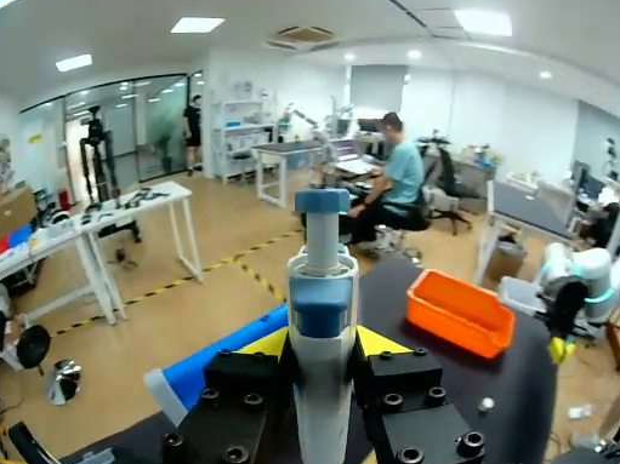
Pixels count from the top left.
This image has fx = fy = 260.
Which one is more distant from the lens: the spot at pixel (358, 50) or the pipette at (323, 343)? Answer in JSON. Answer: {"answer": "spot at pixel (358, 50)"}
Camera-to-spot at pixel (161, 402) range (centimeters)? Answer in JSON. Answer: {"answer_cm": 17}
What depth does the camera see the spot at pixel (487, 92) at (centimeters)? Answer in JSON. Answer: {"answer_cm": 346}
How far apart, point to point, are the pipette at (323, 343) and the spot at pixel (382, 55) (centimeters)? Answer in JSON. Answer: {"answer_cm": 540}
